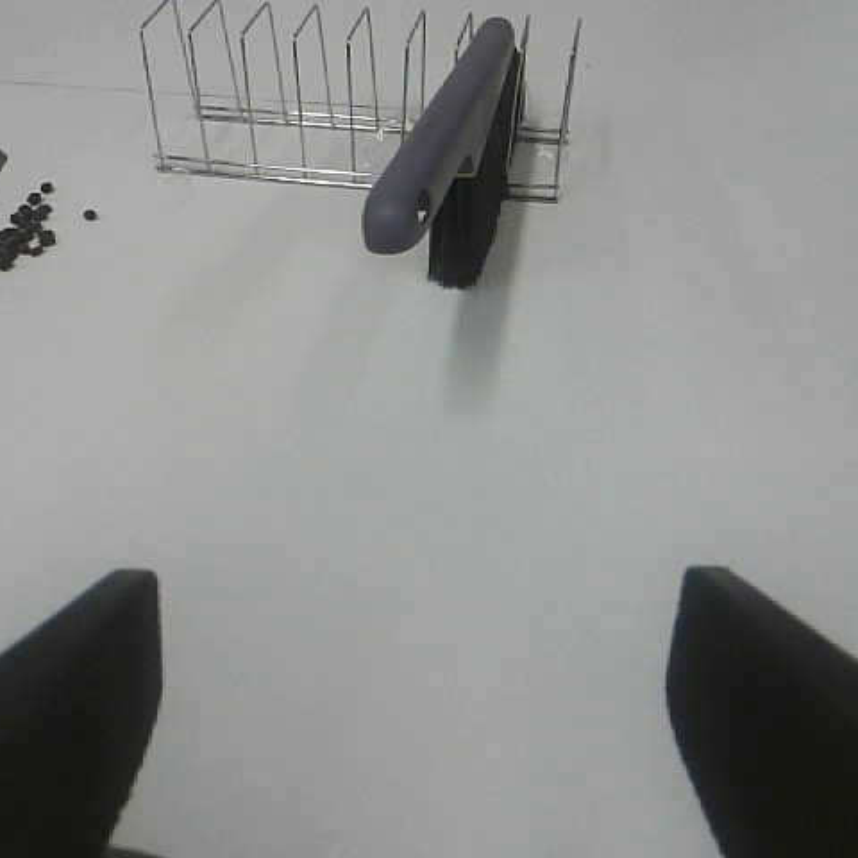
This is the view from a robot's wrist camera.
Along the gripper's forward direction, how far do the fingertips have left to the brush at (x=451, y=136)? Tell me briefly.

Close to 35.4 cm.

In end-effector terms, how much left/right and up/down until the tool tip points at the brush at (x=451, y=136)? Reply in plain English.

Needs 2.5 cm to the right and 3.5 cm up to point at the brush at (x=451, y=136).

